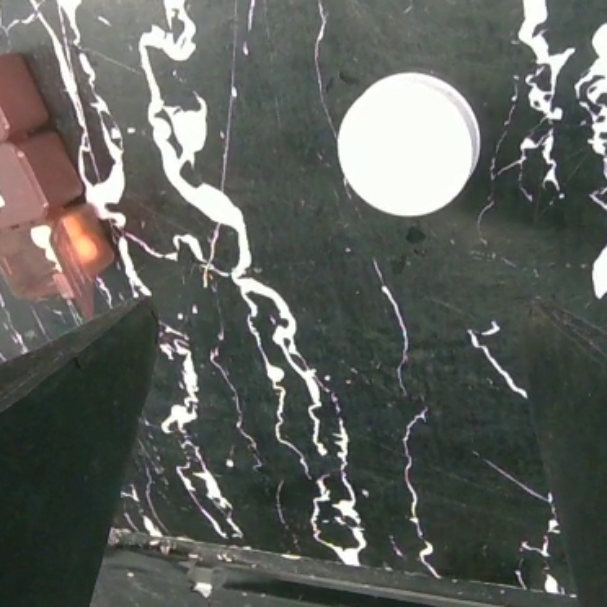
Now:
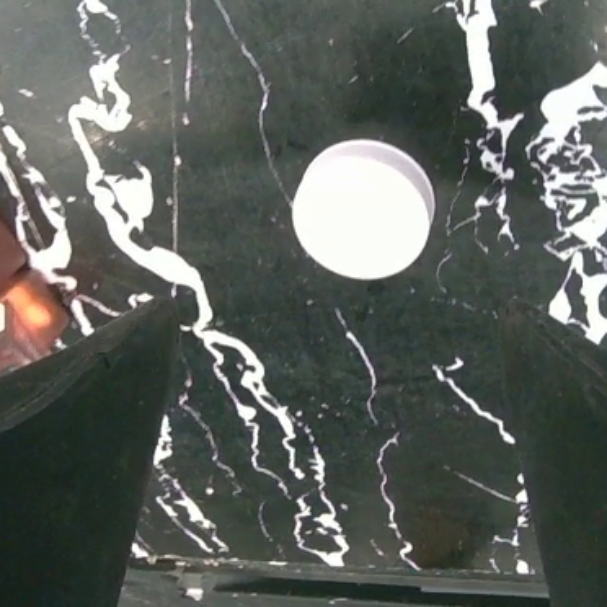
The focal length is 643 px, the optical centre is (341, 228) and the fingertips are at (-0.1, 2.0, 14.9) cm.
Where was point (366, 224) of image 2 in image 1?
[409, 155]
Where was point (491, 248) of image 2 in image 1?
[536, 197]
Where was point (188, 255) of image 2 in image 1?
[234, 193]
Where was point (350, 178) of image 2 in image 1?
[400, 102]
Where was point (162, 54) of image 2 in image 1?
out of view
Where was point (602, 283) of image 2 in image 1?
out of view
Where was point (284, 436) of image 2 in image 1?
[310, 403]
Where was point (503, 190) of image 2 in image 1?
[550, 131]
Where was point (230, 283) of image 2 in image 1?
[272, 226]
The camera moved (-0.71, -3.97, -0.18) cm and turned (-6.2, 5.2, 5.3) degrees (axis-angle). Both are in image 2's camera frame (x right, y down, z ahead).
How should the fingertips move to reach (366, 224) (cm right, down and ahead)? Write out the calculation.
Match in image 1: (409, 155)
Lens distortion: small
Corrected for the turn = (409, 155) rotated by (6.2, -5.2, -5.3) degrees = (341, 81)
Disparity in y = 81 − 224 = -143 px
Pixels from centre = 81 − 228 = -147 px
Depth = (focal length × move down − pixels from centre × move ahead) ÷ disparity = (643 × (-3.97) − (-147) × (-0.18)) ÷ (-143) = (-2552.71 − 26.46) ÷ (-143) = -2579.17 ÷ (-143) = 18.0 cm
Right of the camera = (x − centre x) × depth ÷ focal length = (366 − 341) × 18.0 ÷ 643 = 0.7 cm
Down from the camera = (y − centre y) × depth ÷ focal length = (224 − 228) × 18.0 ÷ 643 = -0.1 cm
Offset = (right, down, depth) − fingertips = (0.7, -0.1, 18.0) − (-0.1, 2.0, 14.9) = (0.8, -2.1, 3.1) cm
Between the fingers? no
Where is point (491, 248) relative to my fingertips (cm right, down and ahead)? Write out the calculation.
Match in image 1: (536, 197)
Lens distortion: small
Corrected for the turn = (536, 197) rotated by (6.2, -5.2, -5.3) degrees = (469, 113)
Disparity in y = 113 − 248 = -135 px
Pixels from centre = 113 − 228 = -115 px
Depth = (focal length × move down − pixels from centre × move ahead) ÷ disparity = (643 × (-3.97) − (-115) × (-0.18)) ÷ (-135) = (-2552.71 − 20.7) ÷ (-135) = -2573.41 ÷ (-135) = 19.1 cm
Right of the camera = (x − centre x) × depth ÷ focal length = (491 − 341) × 19.1 ÷ 643 = 4.5 cm
Down from the camera = (y − centre y) × depth ÷ focal length = (248 − 228) × 19.1 ÷ 643 = 0.6 cm
Offset = (right, down, depth) − fingertips = (4.5, 0.6, 19.1) − (-0.1, 2.0, 14.9) = (4.6, -1.4, 4.2) cm
Between the fingers? no
